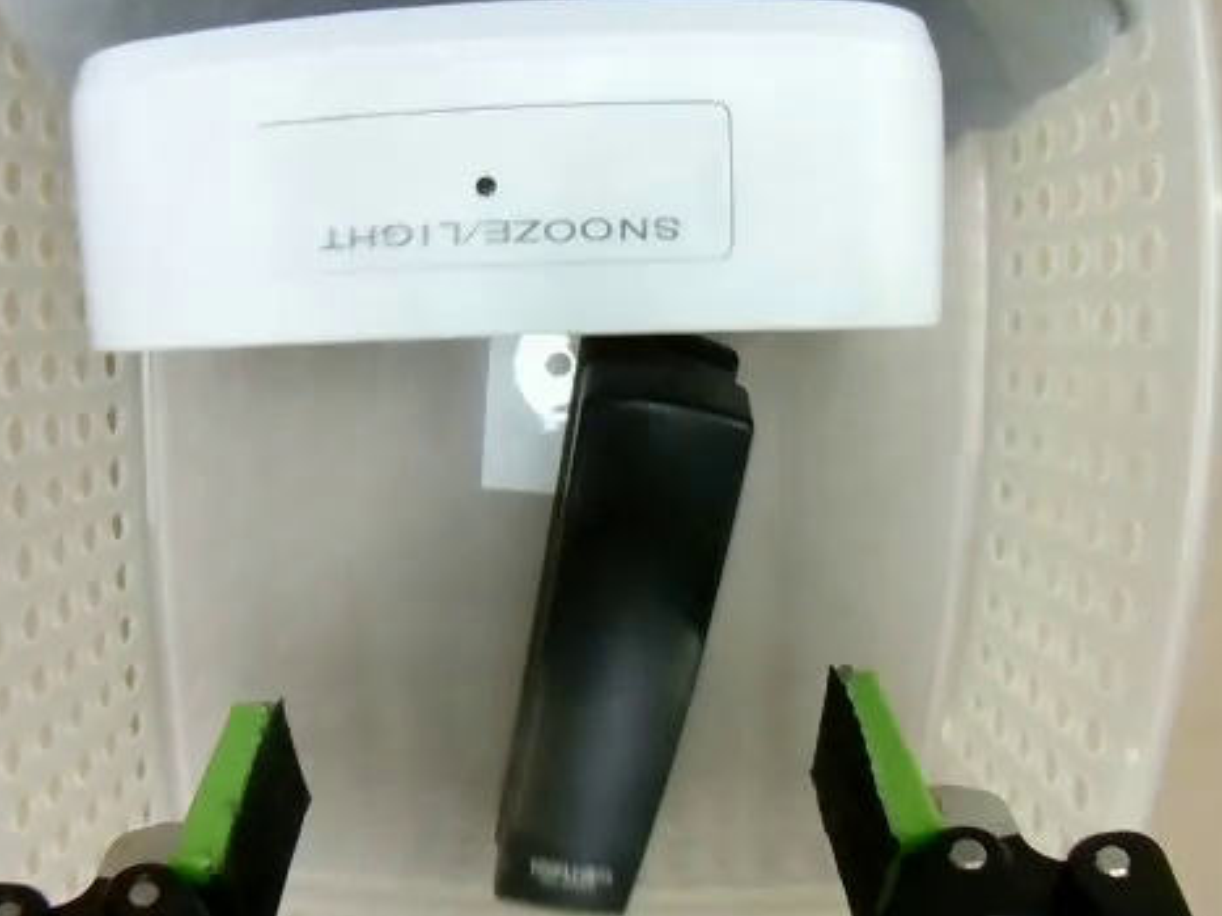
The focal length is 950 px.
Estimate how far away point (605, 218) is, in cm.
12.4
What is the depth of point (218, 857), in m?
0.103
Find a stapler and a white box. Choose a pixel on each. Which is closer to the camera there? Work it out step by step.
Stapler: at (624, 621), depth ≈ 16.3 cm
White box: at (508, 176), depth ≈ 12.4 cm
Depths: 12.4 < 16.3
Closer to the camera: white box
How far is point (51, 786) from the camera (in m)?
0.169
